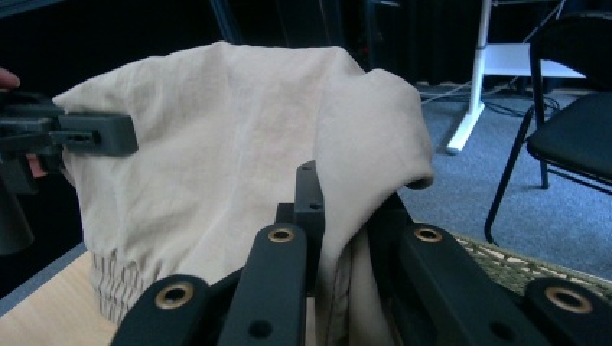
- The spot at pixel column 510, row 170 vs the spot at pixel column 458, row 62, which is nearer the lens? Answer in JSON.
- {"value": "spot at pixel column 510, row 170"}
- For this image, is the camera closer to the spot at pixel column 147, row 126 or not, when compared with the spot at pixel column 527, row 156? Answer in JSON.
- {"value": true}
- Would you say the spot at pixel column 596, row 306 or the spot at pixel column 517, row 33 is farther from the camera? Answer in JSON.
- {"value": "spot at pixel column 517, row 33"}
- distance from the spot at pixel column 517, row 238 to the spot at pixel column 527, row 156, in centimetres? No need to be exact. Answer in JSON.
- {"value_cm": 50}
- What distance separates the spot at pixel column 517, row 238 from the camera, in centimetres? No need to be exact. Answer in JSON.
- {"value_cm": 113}
